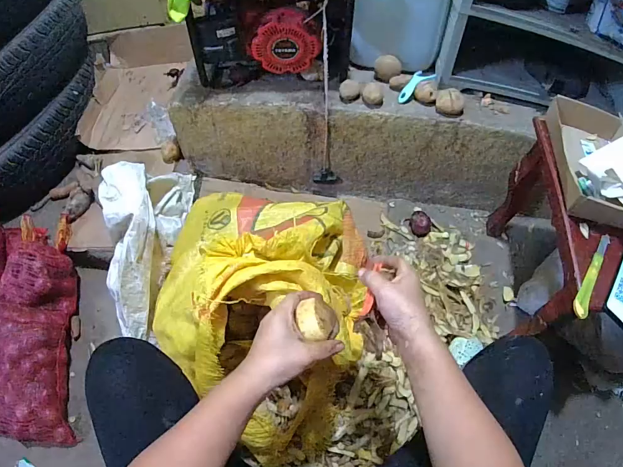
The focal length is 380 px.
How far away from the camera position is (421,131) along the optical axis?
86.8 cm

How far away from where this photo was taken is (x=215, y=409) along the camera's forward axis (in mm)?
334

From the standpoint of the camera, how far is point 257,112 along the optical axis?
2.916ft

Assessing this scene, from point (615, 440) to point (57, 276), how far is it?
160.1 centimetres

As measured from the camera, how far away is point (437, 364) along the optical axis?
1.175 feet

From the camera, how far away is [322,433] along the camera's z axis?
2.271 ft

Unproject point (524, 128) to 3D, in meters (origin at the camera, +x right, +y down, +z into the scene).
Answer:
(0.521, -0.262, 0.808)

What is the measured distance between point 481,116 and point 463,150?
101mm

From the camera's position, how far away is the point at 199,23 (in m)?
0.736

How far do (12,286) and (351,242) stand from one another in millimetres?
880

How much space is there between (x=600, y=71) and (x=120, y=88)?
1.552 meters

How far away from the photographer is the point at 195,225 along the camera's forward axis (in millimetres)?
880

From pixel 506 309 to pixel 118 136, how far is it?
124.3cm

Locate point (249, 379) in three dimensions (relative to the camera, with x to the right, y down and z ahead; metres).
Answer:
(-0.060, 0.141, 0.347)

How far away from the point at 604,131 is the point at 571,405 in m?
0.709

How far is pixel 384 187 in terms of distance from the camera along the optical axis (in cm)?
106.7

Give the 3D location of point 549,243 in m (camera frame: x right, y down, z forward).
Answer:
(0.749, 0.027, 1.039)

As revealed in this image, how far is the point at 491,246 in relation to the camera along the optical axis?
1.020 m
